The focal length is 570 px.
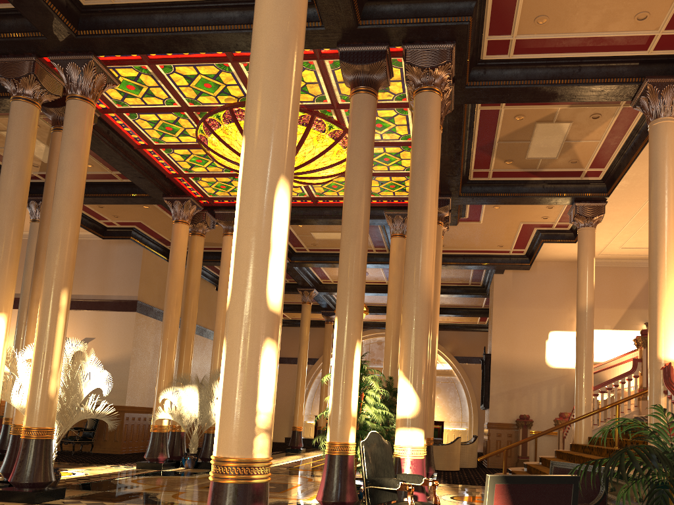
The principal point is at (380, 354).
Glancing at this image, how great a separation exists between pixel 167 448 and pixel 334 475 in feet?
22.1

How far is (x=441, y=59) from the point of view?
23.2 ft

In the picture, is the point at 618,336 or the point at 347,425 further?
the point at 618,336

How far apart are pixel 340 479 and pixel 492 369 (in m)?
11.3

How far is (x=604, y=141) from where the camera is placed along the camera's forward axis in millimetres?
9933

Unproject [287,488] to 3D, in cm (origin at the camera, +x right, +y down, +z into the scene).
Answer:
(-155, 227, 963)

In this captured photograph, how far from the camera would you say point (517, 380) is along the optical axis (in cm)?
1718

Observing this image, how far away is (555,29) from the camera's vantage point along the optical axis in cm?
723

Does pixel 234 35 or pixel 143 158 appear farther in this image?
pixel 143 158

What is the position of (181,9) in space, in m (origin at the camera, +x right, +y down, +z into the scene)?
(-2.55, -4.28, 7.09)

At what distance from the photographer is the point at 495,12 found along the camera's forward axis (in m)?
6.98

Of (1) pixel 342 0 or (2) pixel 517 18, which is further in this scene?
(2) pixel 517 18

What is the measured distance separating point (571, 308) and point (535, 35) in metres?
11.0

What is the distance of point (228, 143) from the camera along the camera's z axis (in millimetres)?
9803

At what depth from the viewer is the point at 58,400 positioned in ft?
25.9

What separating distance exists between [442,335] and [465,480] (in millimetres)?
16661

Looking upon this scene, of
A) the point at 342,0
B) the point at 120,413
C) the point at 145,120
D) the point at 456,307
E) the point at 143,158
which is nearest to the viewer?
the point at 342,0

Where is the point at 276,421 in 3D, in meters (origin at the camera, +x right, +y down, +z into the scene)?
(-5.37, 3.42, 29.27)

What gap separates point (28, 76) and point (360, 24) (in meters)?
4.61

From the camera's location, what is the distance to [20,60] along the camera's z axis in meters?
7.76

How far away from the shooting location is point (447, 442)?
28059 millimetres

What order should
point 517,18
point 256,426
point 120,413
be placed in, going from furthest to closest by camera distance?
point 120,413, point 517,18, point 256,426

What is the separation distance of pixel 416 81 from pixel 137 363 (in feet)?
40.7
